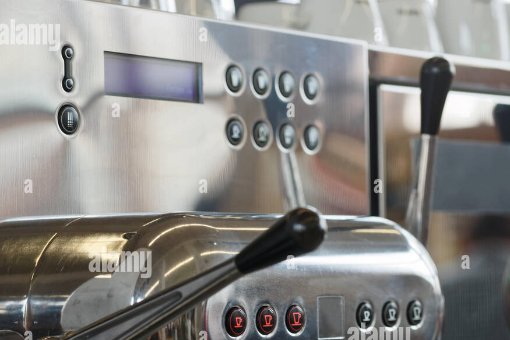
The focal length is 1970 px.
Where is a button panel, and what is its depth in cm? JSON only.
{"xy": [275, 112], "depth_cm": 160.8}
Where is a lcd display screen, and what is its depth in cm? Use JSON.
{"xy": [152, 78], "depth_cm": 151.1}
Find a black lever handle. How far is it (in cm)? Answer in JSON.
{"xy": [163, 306], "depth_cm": 123.9}
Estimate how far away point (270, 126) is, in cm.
160.4
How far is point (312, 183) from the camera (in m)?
1.655
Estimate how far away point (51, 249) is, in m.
1.340
